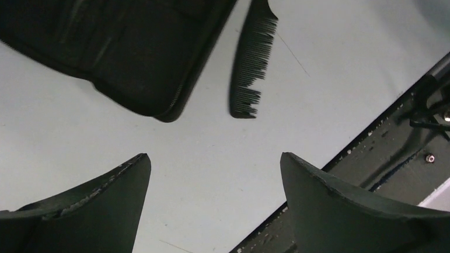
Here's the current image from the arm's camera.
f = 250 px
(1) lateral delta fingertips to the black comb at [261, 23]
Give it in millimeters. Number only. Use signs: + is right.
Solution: 49
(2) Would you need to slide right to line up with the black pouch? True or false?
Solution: False
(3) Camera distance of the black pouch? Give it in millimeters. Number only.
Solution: 249
